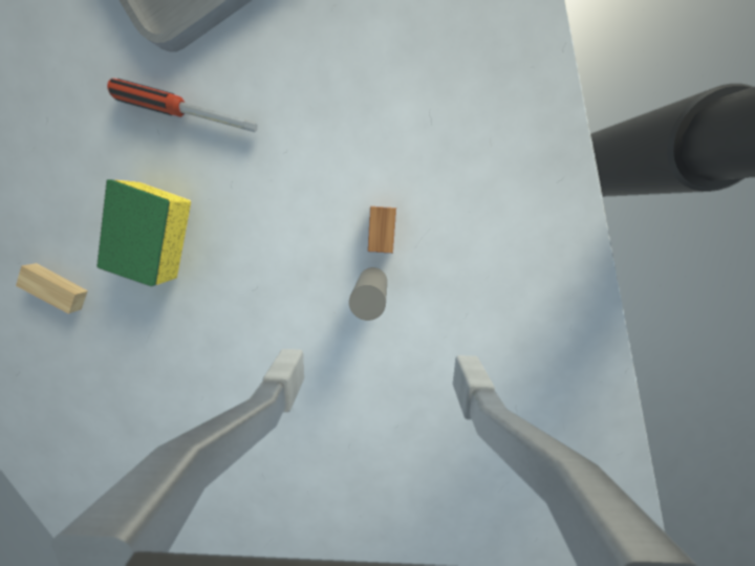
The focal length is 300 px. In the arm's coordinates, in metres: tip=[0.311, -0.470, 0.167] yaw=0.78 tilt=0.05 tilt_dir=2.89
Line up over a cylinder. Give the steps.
Cylinder: at (369, 295)
Going straight down, the gripper lands at: (387, 268)
Error right in the image ≈ -0.013 m
Error up in the image ≈ -0.008 m
Image right, in the arm's axes = (cos(yaw), sin(yaw)) = (cos(0.78), sin(0.78)) = (0.711, 0.703)
Image up, in the arm's axes = (-sin(yaw), cos(yaw)) = (-0.703, 0.711)
Move = error right · image right + error up · image up = -0.013 · (0.711, 0.703) + (-0.008) · (-0.703, 0.711) = (-0.004, -0.015) m
New position = tip + move = (0.311, -0.470) + (-0.004, -0.015) = (0.307, -0.485) m
Length of the move = √((-0.004)² + (-0.015)²) = 0.016 m
Lined up before the move (within 0.02 m)? 0.016 < 0.02, so yes
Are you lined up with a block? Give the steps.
Block: at (382, 229)
Going straight down, the gripper lands at: (387, 268)
Error right in the image ≈ -0.007 m
Error up in the image ≈ 0.045 m
Image right, in the arm's axes = (cos(yaw), sin(yaw)) = (cos(0.78), sin(0.78)) = (0.711, 0.703)
Image up, in the arm's axes = (-sin(yaw), cos(yaw)) = (-0.703, 0.711)
Move = error right · image right + error up · image up = -0.007 · (0.711, 0.703) + 0.045 · (-0.703, 0.711) = (-0.037, 0.027) m
New position = tip + move = (0.311, -0.470) + (-0.037, 0.027) = (0.274, -0.443) m
Length of the move = √((-0.037)² + 0.027²) = 0.046 m
Lined up (within 0.02 m)? 0.046 ≥ 0.02, so no
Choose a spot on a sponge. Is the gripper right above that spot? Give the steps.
Sponge: at (142, 232)
Going straight down, the gripper lands at: (387, 268)
Error right in the image ≈ -0.241 m
Error up in the image ≈ 0.034 m
Image right, in the arm's axes = (cos(yaw), sin(yaw)) = (cos(0.78), sin(0.78)) = (0.711, 0.703)
Image up, in the arm's axes = (-sin(yaw), cos(yaw)) = (-0.703, 0.711)
Move = error right · image right + error up · image up = -0.241 · (0.711, 0.703) + 0.034 · (-0.703, 0.711) = (-0.195, -0.145) m
New position = tip + move = (0.311, -0.470) + (-0.195, -0.145) = (0.116, -0.615) m
Length of the move = √((-0.195)² + (-0.145)²) = 0.243 m
Lined up (within 0.02 m)? 0.243 ≥ 0.02, so no
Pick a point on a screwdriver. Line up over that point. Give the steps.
Screwdriver: at (169, 104)
Going straight down, the gripper lands at: (387, 268)
Error right in the image ≈ -0.211 m
Error up in the image ≈ 0.152 m
Image right, in the arm's axes = (cos(yaw), sin(yaw)) = (cos(0.78), sin(0.78)) = (0.711, 0.703)
Image up, in the arm's axes = (-sin(yaw), cos(yaw)) = (-0.703, 0.711)
Move = error right · image right + error up · image up = -0.211 · (0.711, 0.703) + 0.152 · (-0.703, 0.711) = (-0.257, -0.040) m
New position = tip + move = (0.311, -0.470) + (-0.257, -0.040) = (0.054, -0.510) m
Length of the move = √((-0.257)² + (-0.040)²) = 0.260 m
Lined up before the move (within 0.02 m)? 0.260 ≥ 0.02, so no
